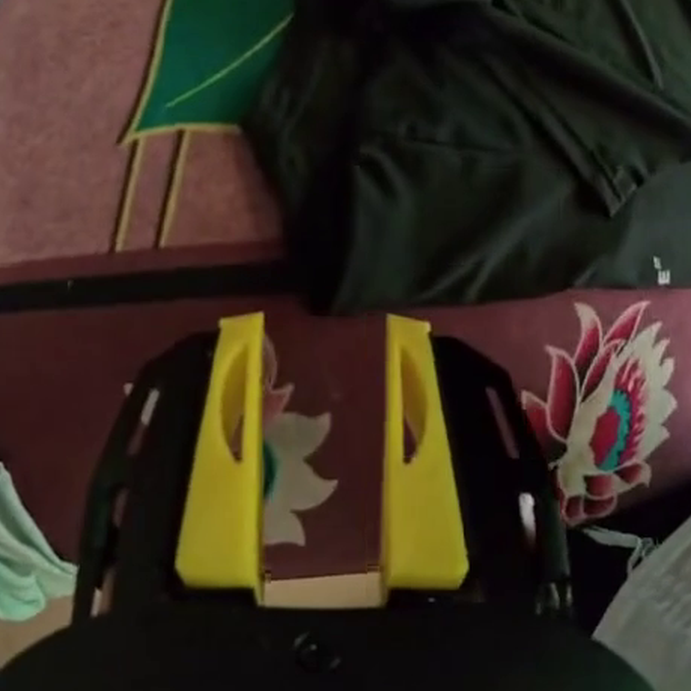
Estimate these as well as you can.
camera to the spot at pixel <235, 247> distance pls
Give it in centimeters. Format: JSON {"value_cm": 17.0}
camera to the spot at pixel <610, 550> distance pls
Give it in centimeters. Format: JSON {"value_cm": 22.7}
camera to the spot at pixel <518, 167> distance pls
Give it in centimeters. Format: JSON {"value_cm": 16.9}
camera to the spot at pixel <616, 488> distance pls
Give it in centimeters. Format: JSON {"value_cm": 23.6}
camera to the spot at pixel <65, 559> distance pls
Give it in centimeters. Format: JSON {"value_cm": 19.8}
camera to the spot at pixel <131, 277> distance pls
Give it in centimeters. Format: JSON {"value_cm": 16.6}
